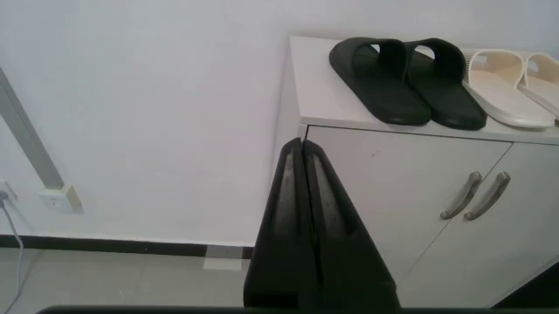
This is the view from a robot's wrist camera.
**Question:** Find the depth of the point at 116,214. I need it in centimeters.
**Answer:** about 68.2 cm

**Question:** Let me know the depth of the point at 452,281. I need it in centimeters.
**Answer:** about 46.7 cm

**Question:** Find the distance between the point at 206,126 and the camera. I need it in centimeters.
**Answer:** about 52.8 cm

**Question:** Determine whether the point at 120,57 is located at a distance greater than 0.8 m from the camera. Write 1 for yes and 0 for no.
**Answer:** 0

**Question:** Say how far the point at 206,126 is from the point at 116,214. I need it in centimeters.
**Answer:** about 35.4 cm

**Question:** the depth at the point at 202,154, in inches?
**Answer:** about 22.5 in

